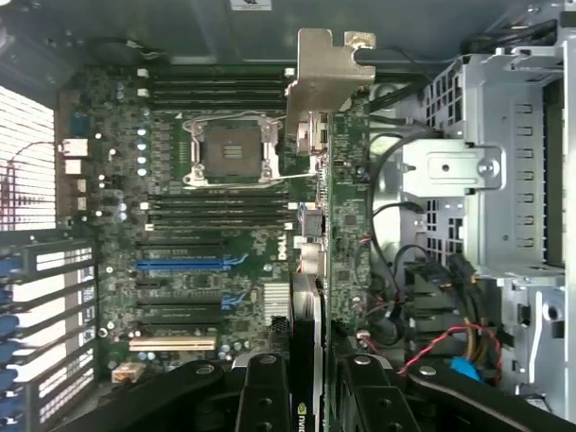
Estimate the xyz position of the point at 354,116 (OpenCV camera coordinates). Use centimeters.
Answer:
(7.0, -10.5, 39.2)

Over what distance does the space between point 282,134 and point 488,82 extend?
0.193 meters

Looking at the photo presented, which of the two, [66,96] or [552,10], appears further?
[66,96]

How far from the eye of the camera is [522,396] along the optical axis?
304 millimetres

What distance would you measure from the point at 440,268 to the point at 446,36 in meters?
0.208

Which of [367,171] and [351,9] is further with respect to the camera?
[367,171]

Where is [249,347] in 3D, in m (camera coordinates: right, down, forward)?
(-0.041, 0.138, 0.390)

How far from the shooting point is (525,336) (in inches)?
11.98

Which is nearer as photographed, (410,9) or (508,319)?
(410,9)

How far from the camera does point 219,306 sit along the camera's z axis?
38.8 centimetres

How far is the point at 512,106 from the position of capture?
12.35 inches

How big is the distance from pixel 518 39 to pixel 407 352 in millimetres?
282

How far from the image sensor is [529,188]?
12.33 inches

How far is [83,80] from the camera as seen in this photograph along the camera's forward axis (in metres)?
0.384

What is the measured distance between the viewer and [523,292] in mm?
307

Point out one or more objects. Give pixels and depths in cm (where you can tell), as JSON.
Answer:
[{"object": "gpu", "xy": [316, 271]}, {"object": "motherboard", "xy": [207, 224], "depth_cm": 38.8}]

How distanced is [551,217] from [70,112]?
46.0 centimetres

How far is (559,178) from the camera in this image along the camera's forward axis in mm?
305
